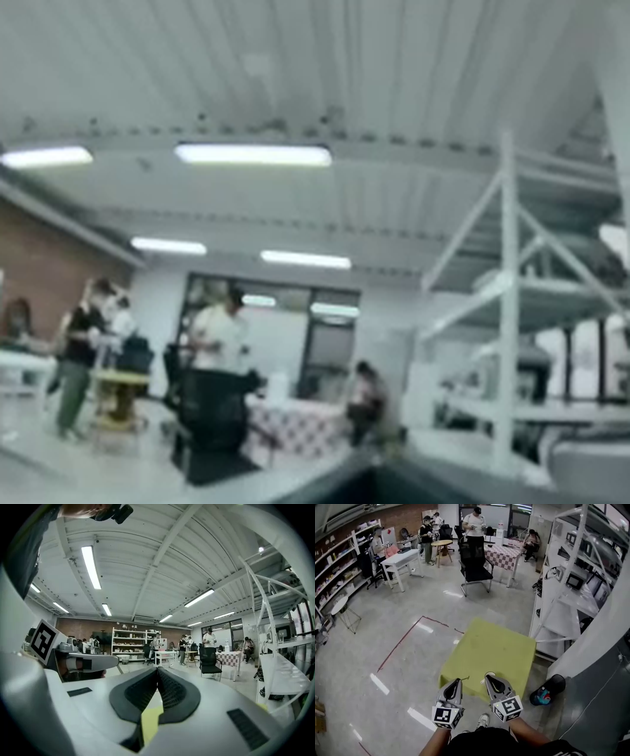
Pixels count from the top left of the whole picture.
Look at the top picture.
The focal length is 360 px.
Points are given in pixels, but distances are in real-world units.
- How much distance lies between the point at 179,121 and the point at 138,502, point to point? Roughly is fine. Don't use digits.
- Two hundred eighty-six centimetres.
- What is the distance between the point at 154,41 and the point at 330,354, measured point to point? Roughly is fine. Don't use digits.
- Four hundred thirty-one centimetres.
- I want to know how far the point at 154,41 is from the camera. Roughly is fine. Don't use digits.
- Two hundred twelve centimetres.
